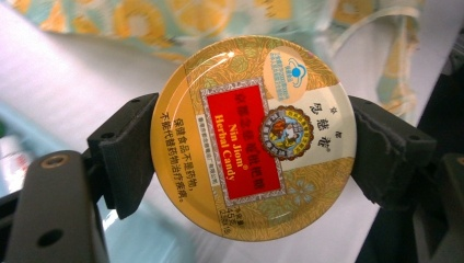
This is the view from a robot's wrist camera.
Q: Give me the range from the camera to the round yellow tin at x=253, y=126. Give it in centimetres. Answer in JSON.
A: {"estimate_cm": 7.6}
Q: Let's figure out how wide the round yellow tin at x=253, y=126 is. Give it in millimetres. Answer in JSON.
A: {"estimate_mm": 68}
